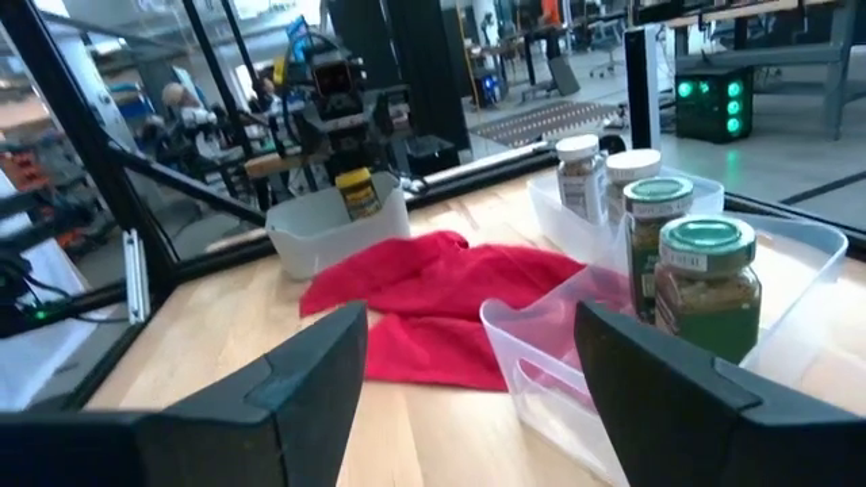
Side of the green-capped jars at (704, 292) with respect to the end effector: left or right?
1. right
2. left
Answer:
1. right
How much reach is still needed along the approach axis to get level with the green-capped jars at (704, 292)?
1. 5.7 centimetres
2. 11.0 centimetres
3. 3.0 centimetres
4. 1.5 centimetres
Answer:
2. 11.0 centimetres
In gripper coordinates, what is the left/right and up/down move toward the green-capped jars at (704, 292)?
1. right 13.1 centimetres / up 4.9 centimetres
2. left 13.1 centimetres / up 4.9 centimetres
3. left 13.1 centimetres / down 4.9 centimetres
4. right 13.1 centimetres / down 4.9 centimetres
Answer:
4. right 13.1 centimetres / down 4.9 centimetres
